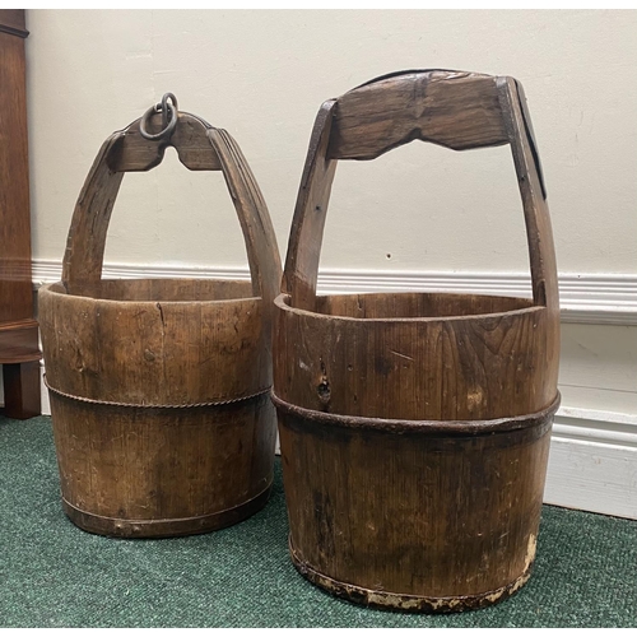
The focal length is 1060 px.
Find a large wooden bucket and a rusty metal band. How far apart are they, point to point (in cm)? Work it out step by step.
Large wooden bucket: at (414, 377), depth ≈ 113.6 cm
Rusty metal band: at (421, 423), depth ≈ 113.4 cm
Offset across the image ≈ 4.9 cm
Depth offset = 113.6 - 113.4 = 0.2 cm
Distance = √(offset across the image² + depth offset²) = √(4.9² + 0.2²) = 4.9 cm
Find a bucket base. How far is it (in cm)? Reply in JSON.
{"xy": [407, 599], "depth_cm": 119.9}
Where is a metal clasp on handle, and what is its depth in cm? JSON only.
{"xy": [166, 119], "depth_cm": 146.7}
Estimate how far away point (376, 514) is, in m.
1.182
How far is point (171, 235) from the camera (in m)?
1.907
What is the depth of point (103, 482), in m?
1.388
